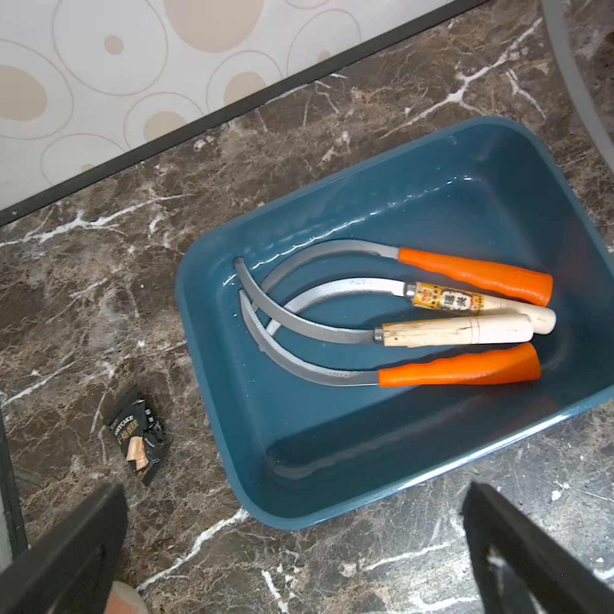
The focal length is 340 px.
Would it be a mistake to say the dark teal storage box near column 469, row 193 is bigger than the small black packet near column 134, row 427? no
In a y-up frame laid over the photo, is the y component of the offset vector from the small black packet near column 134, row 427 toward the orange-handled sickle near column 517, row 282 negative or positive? positive
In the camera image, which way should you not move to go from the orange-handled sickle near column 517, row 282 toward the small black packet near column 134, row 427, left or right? right
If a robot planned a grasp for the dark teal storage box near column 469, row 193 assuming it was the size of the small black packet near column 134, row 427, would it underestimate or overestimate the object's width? underestimate
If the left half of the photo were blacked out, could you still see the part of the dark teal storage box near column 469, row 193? yes
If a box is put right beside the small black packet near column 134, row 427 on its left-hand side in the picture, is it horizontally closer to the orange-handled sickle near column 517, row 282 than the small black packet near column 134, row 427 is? no
